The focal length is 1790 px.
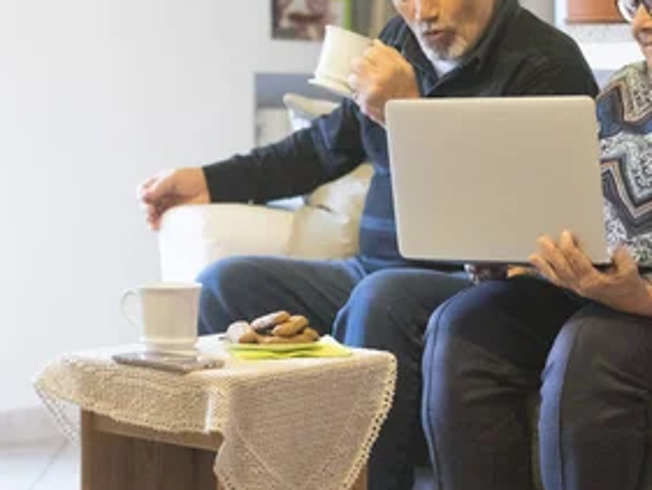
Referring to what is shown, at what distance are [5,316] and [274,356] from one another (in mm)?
2098

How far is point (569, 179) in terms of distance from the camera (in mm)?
2310

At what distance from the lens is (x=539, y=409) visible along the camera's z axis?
2477mm

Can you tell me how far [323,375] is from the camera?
7.62ft

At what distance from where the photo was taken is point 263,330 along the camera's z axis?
2.44 m

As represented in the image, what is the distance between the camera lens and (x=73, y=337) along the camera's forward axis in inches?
176

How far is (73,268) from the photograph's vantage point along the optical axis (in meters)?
4.47

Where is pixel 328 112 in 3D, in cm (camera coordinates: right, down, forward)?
(0, -24, 328)

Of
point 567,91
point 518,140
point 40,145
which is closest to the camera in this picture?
point 518,140

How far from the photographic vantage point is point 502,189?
236cm

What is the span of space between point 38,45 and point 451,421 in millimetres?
2176

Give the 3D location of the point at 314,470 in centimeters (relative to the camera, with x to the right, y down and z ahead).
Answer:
(-2, 29, 233)

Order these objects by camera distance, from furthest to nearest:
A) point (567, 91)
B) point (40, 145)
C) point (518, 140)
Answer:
1. point (40, 145)
2. point (567, 91)
3. point (518, 140)

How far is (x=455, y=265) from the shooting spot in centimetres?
298

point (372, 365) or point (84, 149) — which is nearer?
point (372, 365)

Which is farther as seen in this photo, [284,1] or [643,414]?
[284,1]

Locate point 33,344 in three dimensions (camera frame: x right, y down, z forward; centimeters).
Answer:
(-72, 24, 440)

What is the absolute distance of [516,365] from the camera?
2.52m

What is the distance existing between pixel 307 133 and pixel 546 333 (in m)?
0.76

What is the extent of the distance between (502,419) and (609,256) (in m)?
0.30

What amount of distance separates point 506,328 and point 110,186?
84.7 inches

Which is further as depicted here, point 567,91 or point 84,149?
point 84,149

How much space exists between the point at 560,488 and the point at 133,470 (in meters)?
0.59
